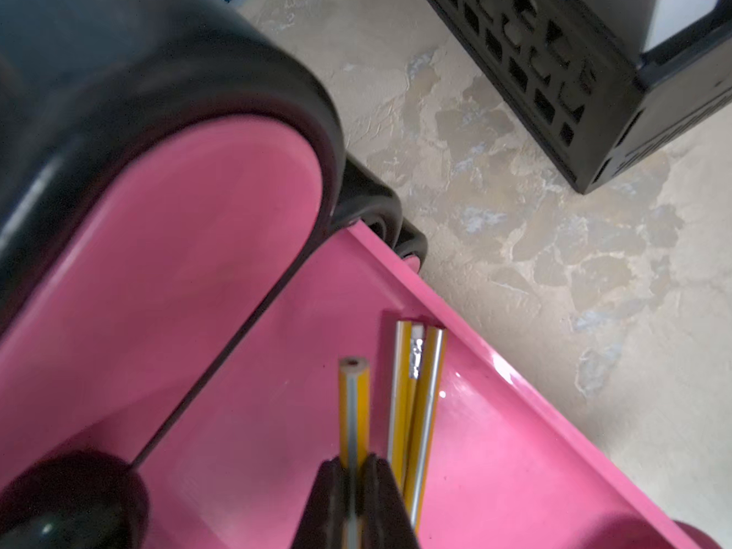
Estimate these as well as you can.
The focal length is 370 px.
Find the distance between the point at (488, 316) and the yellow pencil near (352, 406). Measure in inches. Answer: 5.3 in.
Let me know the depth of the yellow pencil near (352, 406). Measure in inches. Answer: 3.1 in.
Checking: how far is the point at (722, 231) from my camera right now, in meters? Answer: 0.168 m.
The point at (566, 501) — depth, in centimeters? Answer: 14.4 cm.
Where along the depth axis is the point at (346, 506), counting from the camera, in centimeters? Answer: 8.5 cm.
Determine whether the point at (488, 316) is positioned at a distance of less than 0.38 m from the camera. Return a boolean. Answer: True
